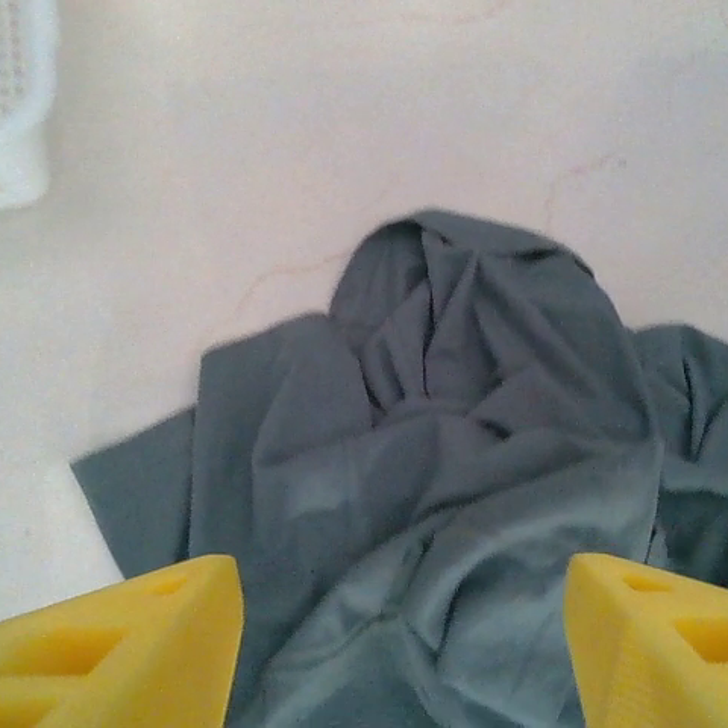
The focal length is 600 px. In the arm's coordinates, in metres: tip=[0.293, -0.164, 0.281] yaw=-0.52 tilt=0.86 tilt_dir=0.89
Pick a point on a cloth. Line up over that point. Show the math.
Cloth: at (404, 458)
Going straight down, the gripper lands at: (327, 603)
Gap right in the image ≈ 0.039 m
Gap up in the image ≈ 0.073 m
Image right, in the arm's axes = (cos(yaw), sin(yaw)) = (cos(-0.52), sin(-0.52)) = (0.868, -0.497)
Image up, in the arm's axes = (-sin(yaw), cos(yaw)) = (0.497, 0.868)
Move = gap right · image right + gap up · image up = 0.039 · (0.868, -0.497) + 0.073 · (0.497, 0.868) = (0.070, 0.044) m
Target = tip + move = (0.293, -0.164) + (0.070, 0.044) = (0.363, -0.120) m
Length of the move = √(0.070² + 0.044²) = 0.083 m
Lined up to begin with (within 0.02 m)? 0.083 ≥ 0.02, so no
